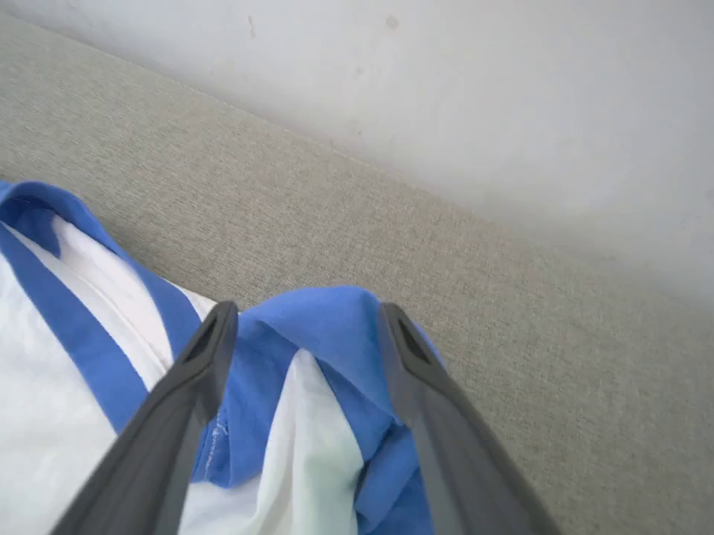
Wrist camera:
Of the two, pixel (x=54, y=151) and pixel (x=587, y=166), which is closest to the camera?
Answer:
Pixel (x=54, y=151).
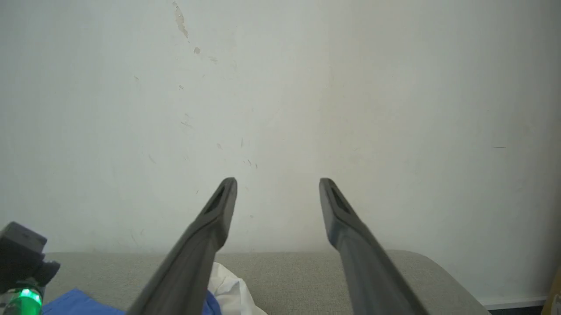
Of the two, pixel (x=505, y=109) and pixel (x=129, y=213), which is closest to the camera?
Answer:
Pixel (x=505, y=109).
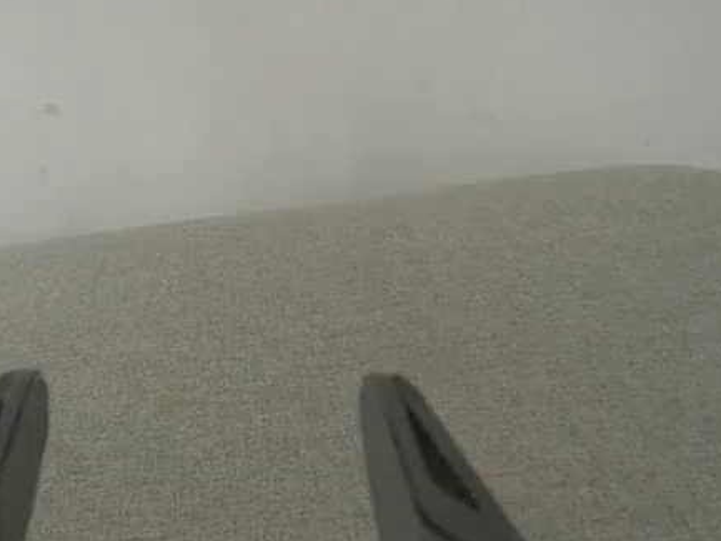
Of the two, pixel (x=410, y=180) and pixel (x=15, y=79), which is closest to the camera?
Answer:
Pixel (x=15, y=79).
